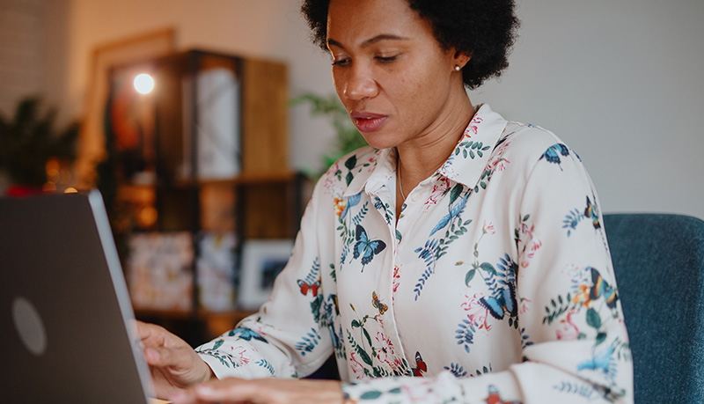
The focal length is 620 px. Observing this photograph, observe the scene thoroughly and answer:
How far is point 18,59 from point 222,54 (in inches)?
92.5

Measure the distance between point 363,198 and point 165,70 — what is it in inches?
82.1

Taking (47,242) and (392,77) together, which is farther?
(392,77)

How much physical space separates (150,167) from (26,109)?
1.37 metres

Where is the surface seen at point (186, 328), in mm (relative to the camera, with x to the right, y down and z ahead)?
(-831, 635, 3104)

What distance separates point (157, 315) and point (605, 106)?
2401 mm

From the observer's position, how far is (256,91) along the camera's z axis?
107 inches

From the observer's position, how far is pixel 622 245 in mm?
1146

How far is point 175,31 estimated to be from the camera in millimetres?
3346

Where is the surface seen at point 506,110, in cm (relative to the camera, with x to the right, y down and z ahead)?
(51, -30, 205)

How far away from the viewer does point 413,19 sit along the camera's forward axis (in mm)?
1009

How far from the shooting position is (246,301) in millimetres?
2621

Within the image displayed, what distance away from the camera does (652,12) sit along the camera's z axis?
176 cm

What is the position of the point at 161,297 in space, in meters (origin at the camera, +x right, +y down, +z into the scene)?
(-0.90, 0.45, 2.93)

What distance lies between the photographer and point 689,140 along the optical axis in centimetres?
168

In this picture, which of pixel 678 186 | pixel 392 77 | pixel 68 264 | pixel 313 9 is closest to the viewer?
pixel 68 264

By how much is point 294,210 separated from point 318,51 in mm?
677

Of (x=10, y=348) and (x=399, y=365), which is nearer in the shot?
(x=10, y=348)

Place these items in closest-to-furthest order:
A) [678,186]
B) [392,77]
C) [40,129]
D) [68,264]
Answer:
[68,264] < [392,77] < [678,186] < [40,129]

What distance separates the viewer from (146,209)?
350cm

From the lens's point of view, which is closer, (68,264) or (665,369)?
(68,264)

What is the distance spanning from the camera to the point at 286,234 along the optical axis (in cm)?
274

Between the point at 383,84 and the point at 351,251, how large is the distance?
32 centimetres
